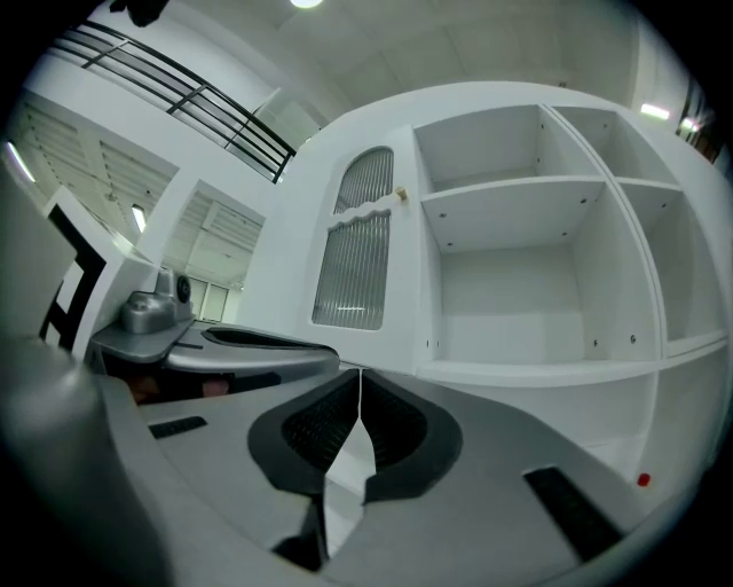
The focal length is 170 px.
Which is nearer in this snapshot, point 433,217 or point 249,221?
point 433,217

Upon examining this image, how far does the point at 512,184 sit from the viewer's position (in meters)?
0.223

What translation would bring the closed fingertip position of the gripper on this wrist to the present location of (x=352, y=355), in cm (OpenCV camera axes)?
(-1.3, 6.5, 18.8)

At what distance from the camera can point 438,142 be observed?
42.8 centimetres

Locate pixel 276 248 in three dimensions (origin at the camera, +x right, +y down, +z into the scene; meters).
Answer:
(-0.649, -0.305, 1.205)

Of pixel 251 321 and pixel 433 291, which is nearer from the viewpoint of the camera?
pixel 433 291

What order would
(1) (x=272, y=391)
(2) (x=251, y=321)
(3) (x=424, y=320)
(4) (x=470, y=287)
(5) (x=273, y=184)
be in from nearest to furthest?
1. (1) (x=272, y=391)
2. (3) (x=424, y=320)
3. (4) (x=470, y=287)
4. (2) (x=251, y=321)
5. (5) (x=273, y=184)

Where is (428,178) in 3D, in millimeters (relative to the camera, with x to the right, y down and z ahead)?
(209, -352, 480)

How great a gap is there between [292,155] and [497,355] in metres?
2.962

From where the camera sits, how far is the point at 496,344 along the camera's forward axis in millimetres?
360

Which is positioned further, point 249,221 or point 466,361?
point 249,221

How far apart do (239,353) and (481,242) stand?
0.531m

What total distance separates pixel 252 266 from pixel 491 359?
174.6cm

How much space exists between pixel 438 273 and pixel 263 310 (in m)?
1.065

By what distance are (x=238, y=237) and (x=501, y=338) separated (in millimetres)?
3030

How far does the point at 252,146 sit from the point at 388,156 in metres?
2.353

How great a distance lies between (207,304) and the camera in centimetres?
452.1

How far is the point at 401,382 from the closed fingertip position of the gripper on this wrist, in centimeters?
3.4

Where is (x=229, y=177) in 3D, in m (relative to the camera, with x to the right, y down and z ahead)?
(-1.279, -1.069, 1.244)

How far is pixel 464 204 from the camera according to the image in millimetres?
302

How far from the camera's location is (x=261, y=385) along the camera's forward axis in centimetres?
7.1

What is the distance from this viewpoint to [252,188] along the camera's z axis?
145.7cm

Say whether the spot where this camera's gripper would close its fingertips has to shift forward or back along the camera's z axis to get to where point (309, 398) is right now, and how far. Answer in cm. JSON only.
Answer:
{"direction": "back", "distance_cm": 4.0}

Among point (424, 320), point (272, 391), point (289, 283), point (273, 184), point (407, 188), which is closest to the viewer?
point (272, 391)

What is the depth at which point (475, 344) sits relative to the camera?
1.273ft

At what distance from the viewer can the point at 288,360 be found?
83mm

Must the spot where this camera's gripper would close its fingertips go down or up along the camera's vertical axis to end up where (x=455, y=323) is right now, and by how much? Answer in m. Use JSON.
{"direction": "down", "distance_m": 0.042}
